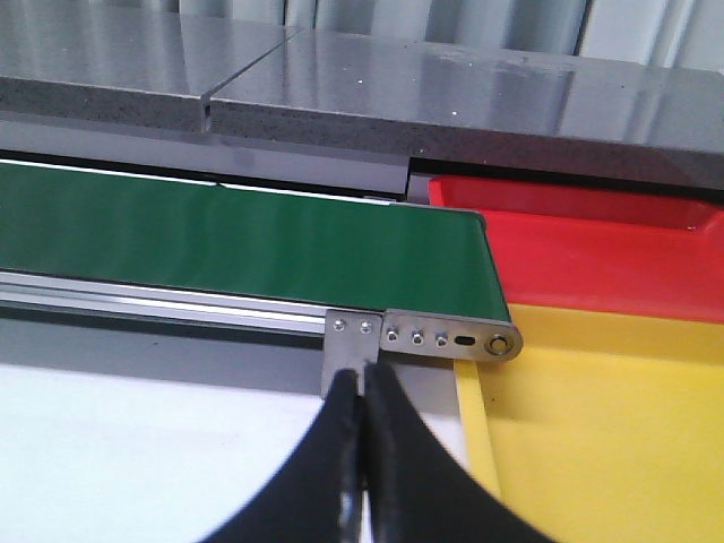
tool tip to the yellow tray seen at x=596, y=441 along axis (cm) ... 18.1
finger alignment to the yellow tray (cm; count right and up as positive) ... [13.9, -15.1]
